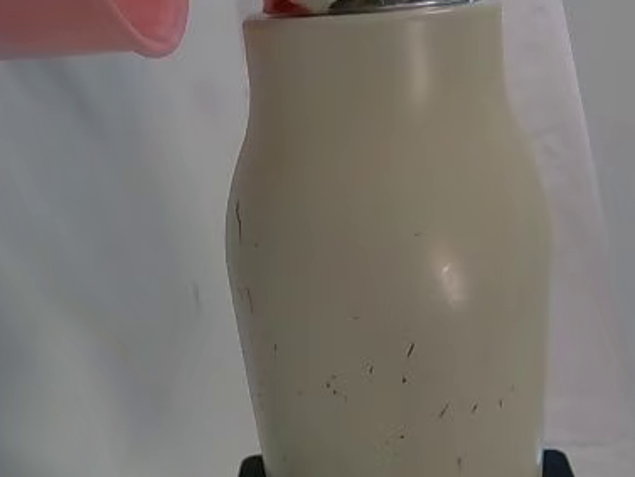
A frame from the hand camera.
Question: depth from camera for the spot at pixel 410,181
(in inches) Use a full sentence.
Answer: From the viewpoint of this photo, the spot at pixel 410,181 is 4.3in away.

Question: How much distance separates the camera from the spot at pixel 467,198, in inches? Use a full sentence.
Answer: The distance between the camera and the spot at pixel 467,198 comes out to 4.4in.

Question: Work out whether the spot at pixel 368,454 or the spot at pixel 118,112 is the more distant one. Use a full sentence.
Answer: When the spot at pixel 368,454 and the spot at pixel 118,112 are compared by camera distance, the farther is the spot at pixel 118,112.

Question: Judging from the image, how far is the spot at pixel 346,130 from the spot at pixel 467,198, in inches? Use a full sentence.
Answer: The actual distance between the spot at pixel 346,130 and the spot at pixel 467,198 is close to 0.9in.

Question: Measure the spot at pixel 516,101 to the spot at pixel 118,112, straight line. (in inches) Use a full sentence.
Answer: The spot at pixel 516,101 and the spot at pixel 118,112 sit about 15.7in from each other.

Question: Identify the one closer to the camera: the spot at pixel 346,130 or the spot at pixel 516,101. Use a full sentence.
Answer: Of the spot at pixel 346,130 and the spot at pixel 516,101, the lower depth value goes to the spot at pixel 346,130.

